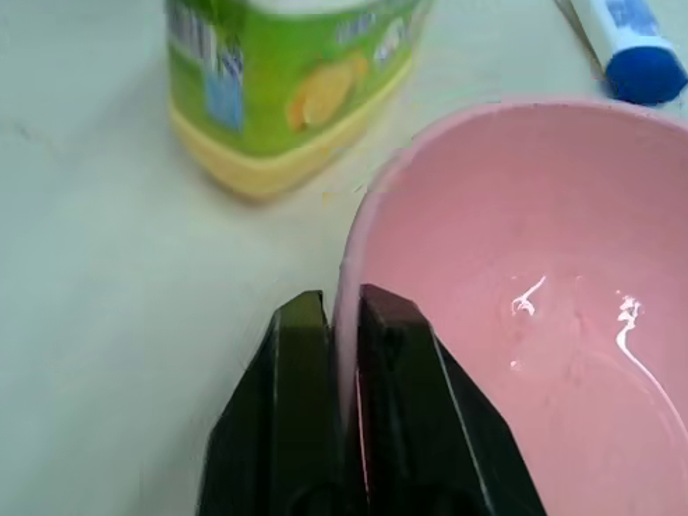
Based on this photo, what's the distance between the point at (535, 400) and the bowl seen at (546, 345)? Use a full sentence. Going straight from the point at (535, 400) to the bowl seen at (546, 345) covers 1.5 centimetres.
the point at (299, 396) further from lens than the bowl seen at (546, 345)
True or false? false
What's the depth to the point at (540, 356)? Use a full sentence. Seen from the camera, the point at (540, 356) lies at a depth of 14.9 centimetres.
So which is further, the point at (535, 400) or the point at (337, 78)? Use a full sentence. Comparing the point at (337, 78) and the point at (535, 400), the more distant object is the point at (337, 78).
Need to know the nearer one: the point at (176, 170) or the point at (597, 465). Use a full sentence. Checking the point at (176, 170) against the point at (597, 465), the one with less depth is the point at (597, 465).
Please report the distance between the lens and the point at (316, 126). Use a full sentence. The camera is separated from the point at (316, 126) by 19.1 centimetres.
